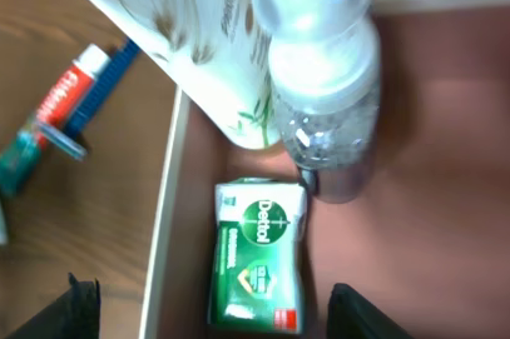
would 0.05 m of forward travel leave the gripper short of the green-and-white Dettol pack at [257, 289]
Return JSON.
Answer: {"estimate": true}
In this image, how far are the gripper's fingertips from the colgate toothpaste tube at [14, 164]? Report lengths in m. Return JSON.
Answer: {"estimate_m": 0.305}
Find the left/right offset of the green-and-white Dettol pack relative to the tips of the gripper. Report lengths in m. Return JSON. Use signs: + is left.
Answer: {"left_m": -0.025}
